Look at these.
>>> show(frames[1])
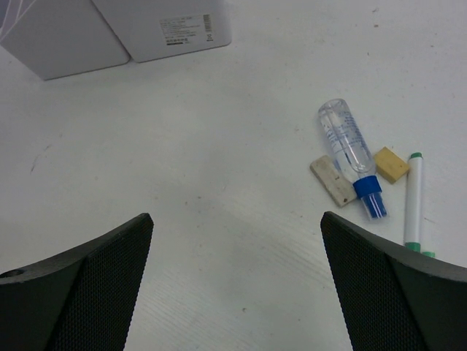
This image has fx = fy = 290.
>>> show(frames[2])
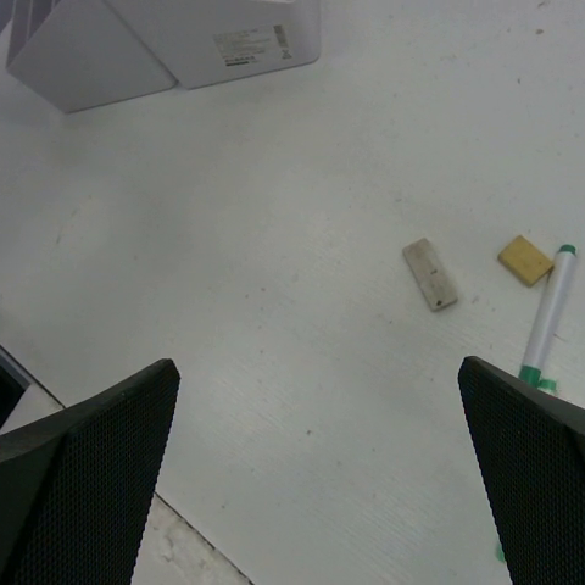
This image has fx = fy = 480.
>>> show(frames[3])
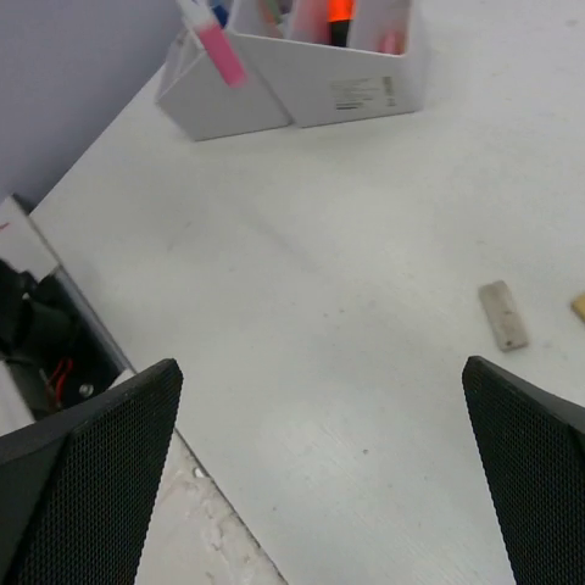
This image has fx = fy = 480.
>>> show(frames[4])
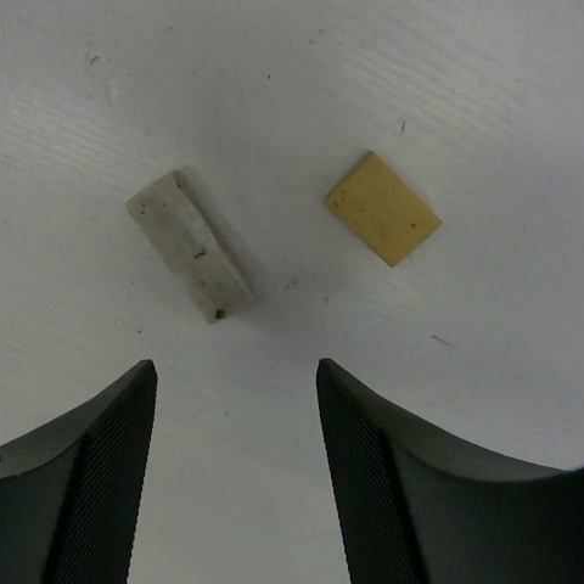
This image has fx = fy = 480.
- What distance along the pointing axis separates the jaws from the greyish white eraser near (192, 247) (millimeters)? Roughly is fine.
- About 38 millimetres.
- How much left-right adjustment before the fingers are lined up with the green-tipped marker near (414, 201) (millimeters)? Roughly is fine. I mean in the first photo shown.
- It's 170 millimetres to the right.
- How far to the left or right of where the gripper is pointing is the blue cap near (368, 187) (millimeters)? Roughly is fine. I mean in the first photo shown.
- Estimate: 122 millimetres to the right.
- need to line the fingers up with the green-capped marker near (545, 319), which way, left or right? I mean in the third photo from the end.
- Right, I think.
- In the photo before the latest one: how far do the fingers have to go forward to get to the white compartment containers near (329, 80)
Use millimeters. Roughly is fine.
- The white compartment containers near (329, 80) is 368 millimetres ahead.
